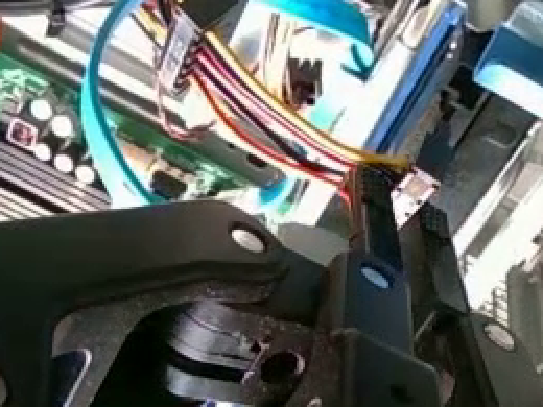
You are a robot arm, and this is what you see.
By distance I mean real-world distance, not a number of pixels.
Input: The spot at pixel (11, 274) is how far from the spot at pixel (502, 101)?
Output: 9.8 centimetres
Input: Which has the larger depth value, the spot at pixel (34, 161) or the spot at pixel (11, 274)?
Output: the spot at pixel (34, 161)
Input: Depth-wise, the spot at pixel (429, 57) or the spot at pixel (140, 140): which comes first?
Output: the spot at pixel (429, 57)
Input: what is distance of the spot at pixel (502, 101) to the camera
Output: 15.2 centimetres
Input: Taking 30 centimetres as the threshold, is the spot at pixel (393, 186) beyond it from the camera? Return a boolean.
Output: false
Input: Estimate how far from the lens the spot at pixel (531, 165) is.
Output: 16.3 centimetres
